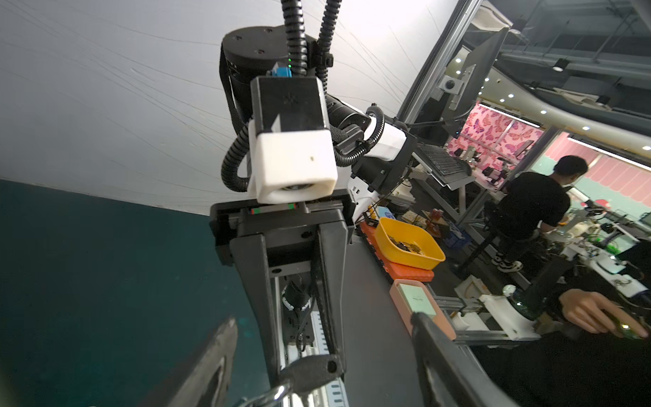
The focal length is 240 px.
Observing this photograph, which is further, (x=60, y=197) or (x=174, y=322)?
(x=60, y=197)

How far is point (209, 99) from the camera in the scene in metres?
0.584

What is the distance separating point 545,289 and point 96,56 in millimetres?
1368

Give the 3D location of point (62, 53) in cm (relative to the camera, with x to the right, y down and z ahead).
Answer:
(-55.2, -29.5, 47.5)

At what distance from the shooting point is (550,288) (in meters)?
0.783

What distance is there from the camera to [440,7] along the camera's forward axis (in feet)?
1.930

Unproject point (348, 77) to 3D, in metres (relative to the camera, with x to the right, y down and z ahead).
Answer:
(0.061, -0.321, 0.632)

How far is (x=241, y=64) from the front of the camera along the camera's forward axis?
0.155 meters

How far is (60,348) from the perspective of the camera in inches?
14.36

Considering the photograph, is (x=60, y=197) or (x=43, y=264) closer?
(x=43, y=264)

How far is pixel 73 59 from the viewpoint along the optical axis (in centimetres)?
48.4

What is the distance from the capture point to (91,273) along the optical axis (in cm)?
45.8

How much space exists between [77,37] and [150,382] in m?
0.636

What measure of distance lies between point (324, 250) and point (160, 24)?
2.027 ft

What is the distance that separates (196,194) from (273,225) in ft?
2.197

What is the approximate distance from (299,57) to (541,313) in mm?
1088

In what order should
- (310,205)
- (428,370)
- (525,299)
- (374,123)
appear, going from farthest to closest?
1. (525,299)
2. (374,123)
3. (310,205)
4. (428,370)

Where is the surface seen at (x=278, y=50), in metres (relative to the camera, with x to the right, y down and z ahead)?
(-0.033, -0.100, 0.160)

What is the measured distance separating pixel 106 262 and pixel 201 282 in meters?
0.187

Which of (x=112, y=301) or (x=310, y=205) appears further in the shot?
(x=112, y=301)

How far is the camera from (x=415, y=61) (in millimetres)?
648

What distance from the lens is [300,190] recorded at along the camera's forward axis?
106 mm

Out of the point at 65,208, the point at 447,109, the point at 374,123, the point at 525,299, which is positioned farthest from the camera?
the point at 525,299
